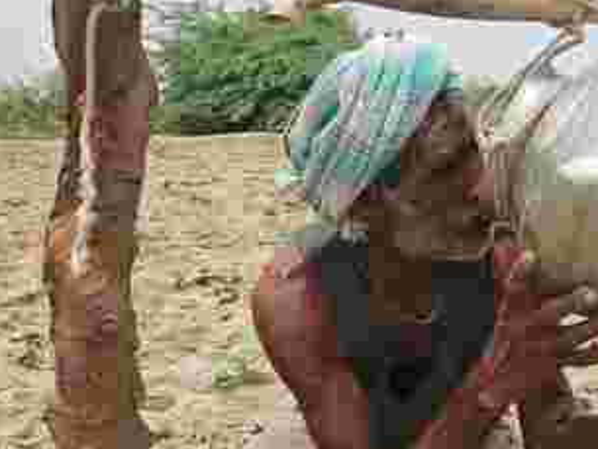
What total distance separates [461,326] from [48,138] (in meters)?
14.1

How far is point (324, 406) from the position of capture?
78.8 inches

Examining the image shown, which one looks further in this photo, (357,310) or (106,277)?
(357,310)

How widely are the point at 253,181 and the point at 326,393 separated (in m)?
7.33

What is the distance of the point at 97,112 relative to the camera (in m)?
1.50

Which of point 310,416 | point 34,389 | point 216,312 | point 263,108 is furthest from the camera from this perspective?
point 263,108

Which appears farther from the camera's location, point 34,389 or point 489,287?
point 34,389

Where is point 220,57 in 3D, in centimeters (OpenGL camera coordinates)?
(-139, 303, -1875)

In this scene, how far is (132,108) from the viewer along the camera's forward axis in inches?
60.4

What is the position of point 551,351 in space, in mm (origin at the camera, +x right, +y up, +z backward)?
(418, -209, -1571)

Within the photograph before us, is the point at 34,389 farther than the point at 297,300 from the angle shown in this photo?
Yes

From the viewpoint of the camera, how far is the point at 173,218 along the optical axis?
7569mm

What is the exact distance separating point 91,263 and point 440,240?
2.21 ft

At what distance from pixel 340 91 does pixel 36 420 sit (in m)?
2.16

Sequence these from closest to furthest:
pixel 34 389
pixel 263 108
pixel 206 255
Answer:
pixel 34 389
pixel 206 255
pixel 263 108

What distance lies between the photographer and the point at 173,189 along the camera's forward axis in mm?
8923

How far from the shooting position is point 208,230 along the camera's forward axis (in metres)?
7.08

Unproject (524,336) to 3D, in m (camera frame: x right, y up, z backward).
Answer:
(0.37, -0.18, -1.58)

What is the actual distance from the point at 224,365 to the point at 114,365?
232 centimetres

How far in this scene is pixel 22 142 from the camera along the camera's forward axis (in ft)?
47.3

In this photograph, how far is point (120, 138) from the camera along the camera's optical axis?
5.03 ft

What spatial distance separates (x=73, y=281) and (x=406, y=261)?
0.74 m

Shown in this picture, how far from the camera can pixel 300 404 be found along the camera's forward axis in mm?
2051
